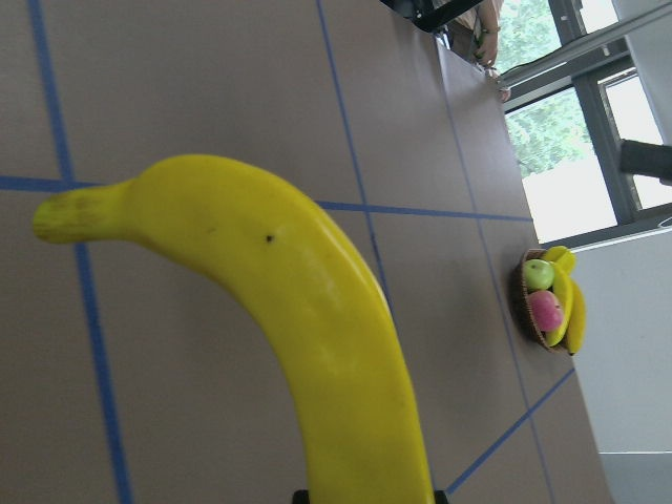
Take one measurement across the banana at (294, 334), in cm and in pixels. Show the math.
Real size ≈ 12.4 cm
Endpoints: (134, 178), (427, 463)
Apparent size = √((427 - 134)² + (463 - 178)²) = 409 px
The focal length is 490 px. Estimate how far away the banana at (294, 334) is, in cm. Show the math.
Distance from the camera = focal length × real size / apparent size = 490 × 12.4 / 409 = 14.9 cm
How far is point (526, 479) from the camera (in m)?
0.655
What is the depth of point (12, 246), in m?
0.297
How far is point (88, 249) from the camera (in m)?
0.329
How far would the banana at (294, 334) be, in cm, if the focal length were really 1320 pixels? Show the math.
Distance from the camera = focal length × real size / apparent size = 1320 × 12.4 / 409 = 40.0 cm
